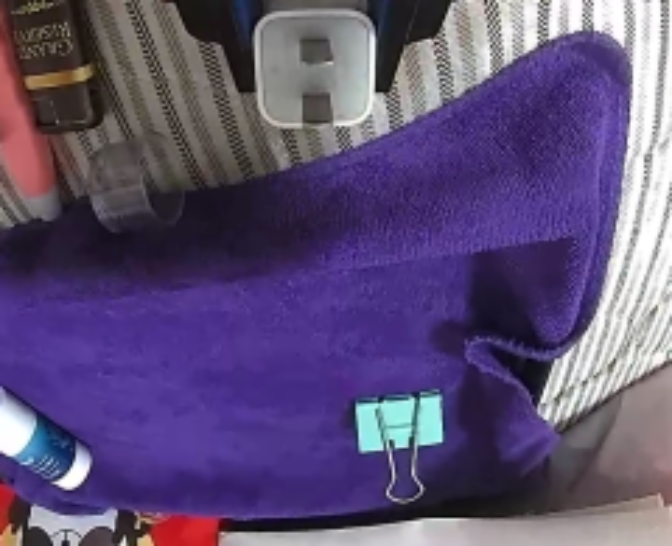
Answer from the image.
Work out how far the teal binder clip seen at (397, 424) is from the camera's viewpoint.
22.0cm
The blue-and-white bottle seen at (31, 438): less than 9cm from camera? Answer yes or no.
no
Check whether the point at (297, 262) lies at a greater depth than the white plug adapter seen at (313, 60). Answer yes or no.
yes
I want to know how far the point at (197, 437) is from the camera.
25.1cm
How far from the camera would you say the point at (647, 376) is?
25.3cm
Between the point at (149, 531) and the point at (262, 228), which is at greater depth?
the point at (149, 531)
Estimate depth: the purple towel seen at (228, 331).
18.6cm
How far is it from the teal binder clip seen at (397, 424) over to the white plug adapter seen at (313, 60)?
18.0cm
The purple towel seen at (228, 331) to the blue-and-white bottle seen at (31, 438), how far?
15.8cm
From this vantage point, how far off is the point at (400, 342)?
19.5cm
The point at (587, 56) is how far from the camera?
11.0cm
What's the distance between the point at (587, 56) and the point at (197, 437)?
25.6cm
